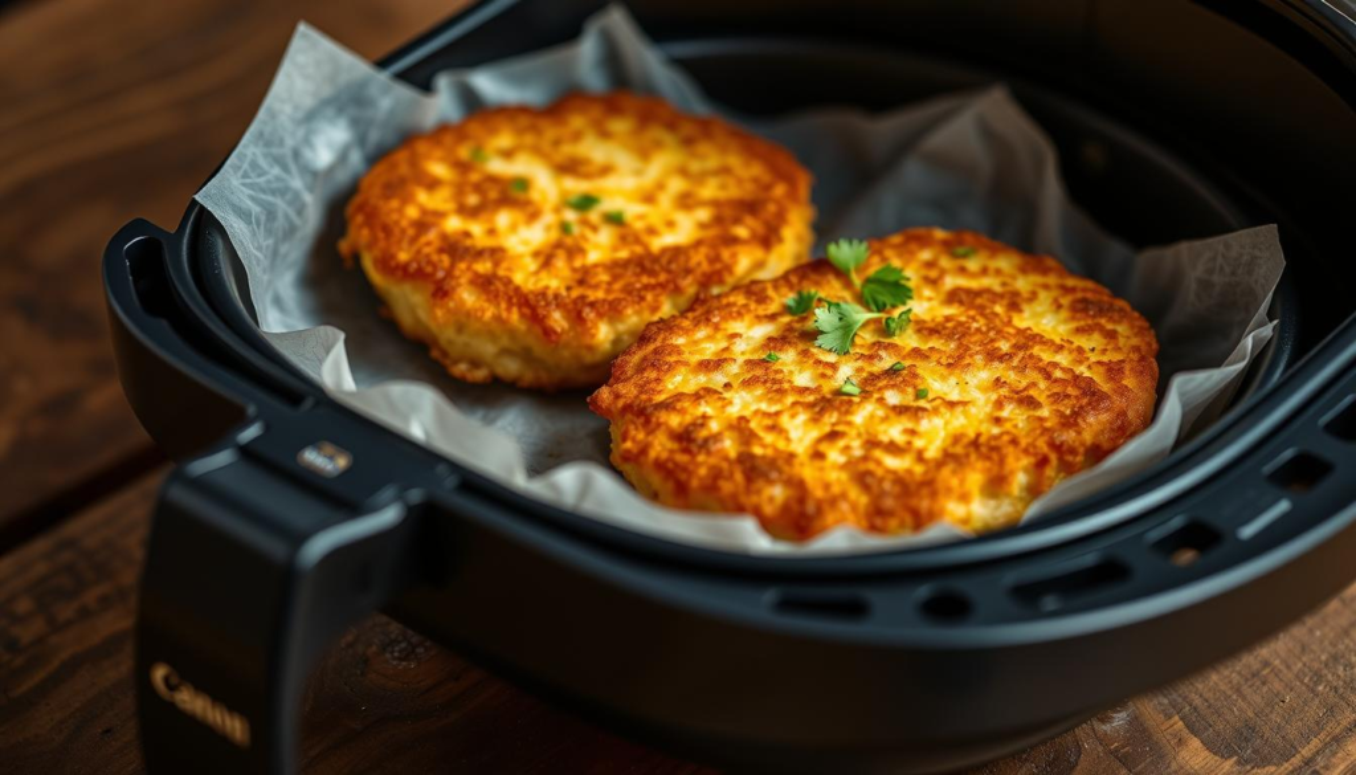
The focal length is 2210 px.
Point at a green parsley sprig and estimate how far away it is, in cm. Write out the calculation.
Location: (849, 323)
Opposite edges: (815, 327), (907, 318)
Size in the image = √((907 − 815)² + (327 − 318)²) = 92 px
Actual size ≈ 1.8 cm
Distance from the camera = focal length × actual size ÷ size in the image = 2210 × 1.8 ÷ 92 = 43.2 cm
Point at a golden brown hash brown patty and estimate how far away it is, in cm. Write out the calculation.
Location: (891, 437)
Opposite edges: (615, 429), (1155, 364)
Size in the image = √((1155 − 615)² + (429 − 364)²) = 544 px
Actual size ≈ 10.4 cm
Distance from the camera = focal length × actual size ÷ size in the image = 2210 × 10.4 ÷ 544 = 42.2 cm
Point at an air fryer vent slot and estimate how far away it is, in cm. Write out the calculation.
Location: (1070, 584)
Opposite edges: (1017, 600), (1128, 567)
Size in the image = √((1128 − 1017)² + (600 − 567)²) = 116 px
Actual size ≈ 1.9 cm
Distance from the camera = focal length × actual size ÷ size in the image = 2210 × 1.9 ÷ 116 = 36.2 cm
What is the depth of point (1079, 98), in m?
0.51
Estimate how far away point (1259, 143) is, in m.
0.47
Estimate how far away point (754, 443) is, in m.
0.41
